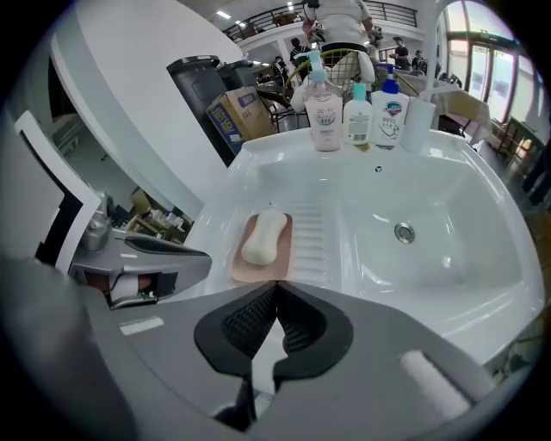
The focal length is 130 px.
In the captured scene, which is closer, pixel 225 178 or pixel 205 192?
pixel 225 178

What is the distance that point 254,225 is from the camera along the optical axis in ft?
0.738

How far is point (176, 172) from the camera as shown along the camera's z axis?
37.0cm

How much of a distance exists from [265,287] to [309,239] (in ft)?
0.435

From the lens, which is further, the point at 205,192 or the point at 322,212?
the point at 205,192

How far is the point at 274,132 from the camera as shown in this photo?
1155 mm

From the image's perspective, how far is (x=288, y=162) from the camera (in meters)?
0.292

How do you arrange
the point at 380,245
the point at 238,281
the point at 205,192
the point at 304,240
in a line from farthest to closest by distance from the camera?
the point at 205,192 → the point at 380,245 → the point at 304,240 → the point at 238,281

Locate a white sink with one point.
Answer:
[448,258]

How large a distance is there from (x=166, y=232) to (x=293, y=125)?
5.714 feet

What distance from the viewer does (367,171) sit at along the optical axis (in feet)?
0.832

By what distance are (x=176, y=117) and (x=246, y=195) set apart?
1.442ft

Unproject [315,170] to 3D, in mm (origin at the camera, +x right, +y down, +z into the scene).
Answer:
(88, -112, 286)

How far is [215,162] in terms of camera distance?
21.45 inches

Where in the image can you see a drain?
[404, 231]

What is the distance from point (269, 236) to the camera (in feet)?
0.606

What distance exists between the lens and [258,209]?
0.924ft

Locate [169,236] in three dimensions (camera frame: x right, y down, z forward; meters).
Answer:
(-0.945, 0.156, 0.942)

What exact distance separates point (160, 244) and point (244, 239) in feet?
0.399
